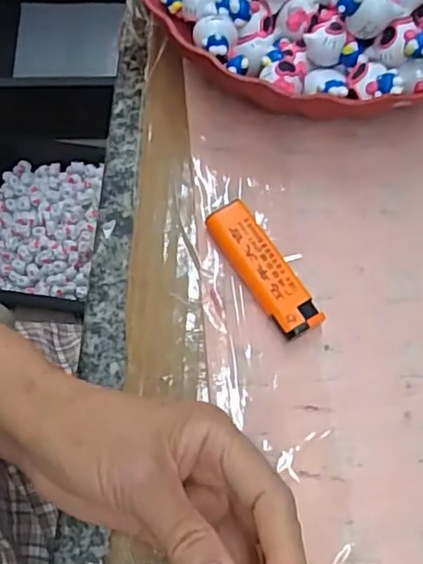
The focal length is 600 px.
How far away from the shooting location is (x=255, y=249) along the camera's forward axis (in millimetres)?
324

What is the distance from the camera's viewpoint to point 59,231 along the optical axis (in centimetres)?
107.5

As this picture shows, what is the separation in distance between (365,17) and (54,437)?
267mm

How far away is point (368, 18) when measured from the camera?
0.34 m

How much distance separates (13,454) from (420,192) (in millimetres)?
263

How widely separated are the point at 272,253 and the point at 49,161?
92.6cm

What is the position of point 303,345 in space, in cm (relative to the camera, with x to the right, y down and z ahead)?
(4.7, 3.4, 32.1)

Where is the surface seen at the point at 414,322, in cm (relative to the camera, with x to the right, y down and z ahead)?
(10.6, 2.2, 33.1)

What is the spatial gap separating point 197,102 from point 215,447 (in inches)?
8.67

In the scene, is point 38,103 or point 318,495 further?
point 38,103

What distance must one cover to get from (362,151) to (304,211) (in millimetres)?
52

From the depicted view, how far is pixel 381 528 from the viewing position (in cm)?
29.0

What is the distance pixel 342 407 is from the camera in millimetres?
310

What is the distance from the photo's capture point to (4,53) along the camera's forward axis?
1473 millimetres

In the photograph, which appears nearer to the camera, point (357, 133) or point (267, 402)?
point (267, 402)

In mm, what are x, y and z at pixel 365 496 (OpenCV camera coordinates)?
(74, 104, 295)

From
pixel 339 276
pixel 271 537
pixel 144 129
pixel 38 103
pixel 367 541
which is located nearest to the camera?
pixel 271 537

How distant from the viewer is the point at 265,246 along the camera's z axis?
32.4cm

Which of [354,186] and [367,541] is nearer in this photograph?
[367,541]

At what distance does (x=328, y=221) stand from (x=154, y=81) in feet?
0.47

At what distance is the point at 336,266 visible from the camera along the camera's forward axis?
13.41 inches

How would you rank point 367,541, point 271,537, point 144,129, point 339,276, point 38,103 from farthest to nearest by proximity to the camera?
1. point 38,103
2. point 144,129
3. point 339,276
4. point 367,541
5. point 271,537

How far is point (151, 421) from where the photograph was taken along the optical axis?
0.809 ft
